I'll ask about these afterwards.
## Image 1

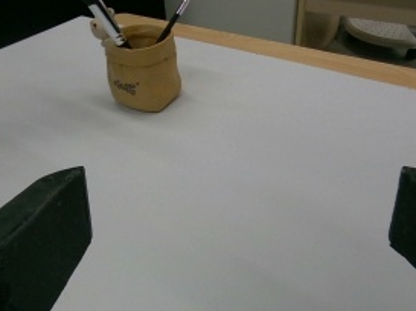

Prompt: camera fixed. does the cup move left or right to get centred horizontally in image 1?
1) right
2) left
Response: 1

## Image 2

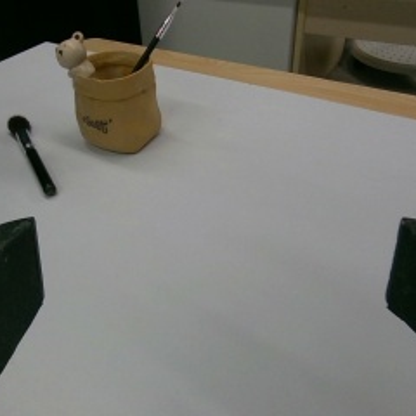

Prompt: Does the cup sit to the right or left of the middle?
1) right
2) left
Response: 2

